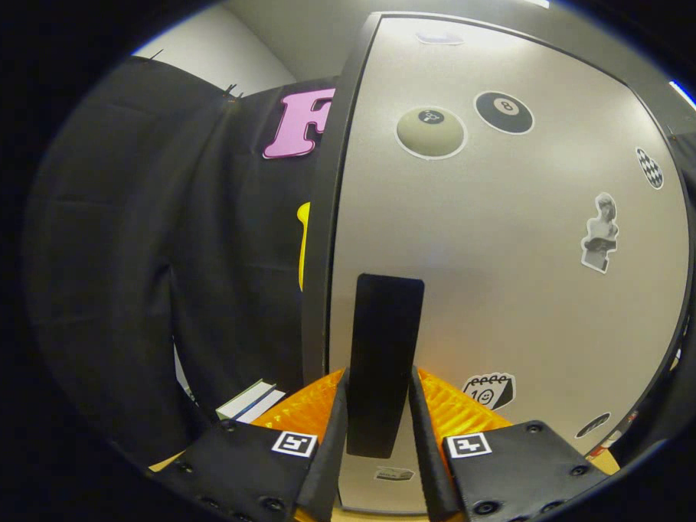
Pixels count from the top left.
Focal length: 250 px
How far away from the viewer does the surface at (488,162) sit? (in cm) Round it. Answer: 13 centimeters
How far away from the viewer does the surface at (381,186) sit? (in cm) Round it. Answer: 14 centimeters
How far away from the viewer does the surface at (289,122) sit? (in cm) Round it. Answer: 72 centimeters
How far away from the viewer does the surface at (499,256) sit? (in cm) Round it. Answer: 13 centimeters
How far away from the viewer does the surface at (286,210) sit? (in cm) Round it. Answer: 69 centimeters
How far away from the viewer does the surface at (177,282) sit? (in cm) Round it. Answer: 73 centimeters
